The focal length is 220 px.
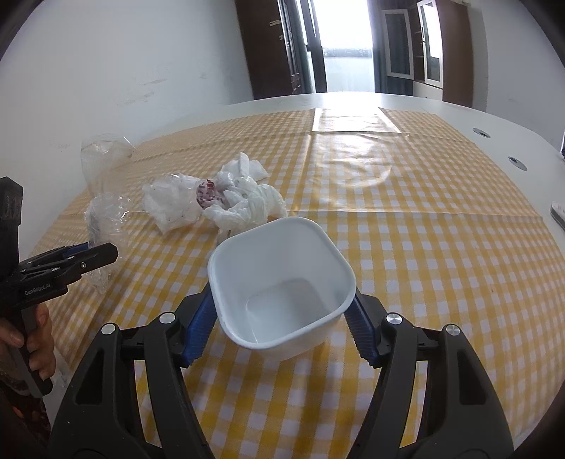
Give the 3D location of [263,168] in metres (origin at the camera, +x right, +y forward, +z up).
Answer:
(-0.030, 0.333, 0.086)

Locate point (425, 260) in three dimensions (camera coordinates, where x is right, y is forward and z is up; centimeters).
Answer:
(13.2, 16.7, -3.4)

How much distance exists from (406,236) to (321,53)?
10.822 feet

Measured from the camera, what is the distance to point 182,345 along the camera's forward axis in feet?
0.21

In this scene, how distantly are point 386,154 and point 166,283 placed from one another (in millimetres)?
371

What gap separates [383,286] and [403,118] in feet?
1.77

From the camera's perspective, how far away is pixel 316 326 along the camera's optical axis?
2.99 inches

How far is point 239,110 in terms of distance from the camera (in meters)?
0.80

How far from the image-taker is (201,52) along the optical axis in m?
1.12

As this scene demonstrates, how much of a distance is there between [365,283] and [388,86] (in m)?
3.26

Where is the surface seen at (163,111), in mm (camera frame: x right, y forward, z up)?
(-651, 945, 620)

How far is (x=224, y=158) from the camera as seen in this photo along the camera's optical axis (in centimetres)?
40.6

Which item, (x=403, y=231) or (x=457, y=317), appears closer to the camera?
(x=457, y=317)

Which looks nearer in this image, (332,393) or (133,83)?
(332,393)

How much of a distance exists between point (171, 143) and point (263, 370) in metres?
0.71

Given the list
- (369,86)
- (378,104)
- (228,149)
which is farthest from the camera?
(369,86)

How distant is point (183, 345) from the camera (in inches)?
2.55

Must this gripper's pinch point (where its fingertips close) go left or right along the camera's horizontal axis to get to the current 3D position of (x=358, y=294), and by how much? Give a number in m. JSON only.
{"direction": "right", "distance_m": 0.034}

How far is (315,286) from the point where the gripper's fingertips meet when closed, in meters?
0.02

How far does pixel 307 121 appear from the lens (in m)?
0.52

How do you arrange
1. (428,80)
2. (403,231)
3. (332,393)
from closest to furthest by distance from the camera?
(332,393), (403,231), (428,80)

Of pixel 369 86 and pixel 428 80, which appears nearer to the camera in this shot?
pixel 428 80

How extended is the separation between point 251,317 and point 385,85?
3.34 m

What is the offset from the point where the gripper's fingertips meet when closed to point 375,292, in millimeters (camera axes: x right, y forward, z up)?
(74, 27, -18)

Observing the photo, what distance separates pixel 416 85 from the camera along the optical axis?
191.5 centimetres

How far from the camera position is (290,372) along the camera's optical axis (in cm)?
12.1

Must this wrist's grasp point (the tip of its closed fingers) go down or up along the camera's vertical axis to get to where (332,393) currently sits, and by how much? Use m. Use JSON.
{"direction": "down", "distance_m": 0.073}
